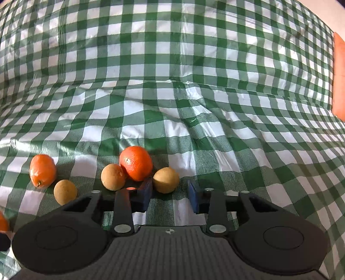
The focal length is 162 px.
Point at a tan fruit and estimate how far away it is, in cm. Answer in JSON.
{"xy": [166, 179], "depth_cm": 14.9}
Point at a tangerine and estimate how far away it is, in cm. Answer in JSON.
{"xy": [136, 163], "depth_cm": 15.0}
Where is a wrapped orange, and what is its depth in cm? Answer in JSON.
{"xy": [42, 170], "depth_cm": 12.8}
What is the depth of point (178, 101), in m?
0.29
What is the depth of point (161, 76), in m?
0.37
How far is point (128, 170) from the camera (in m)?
0.15
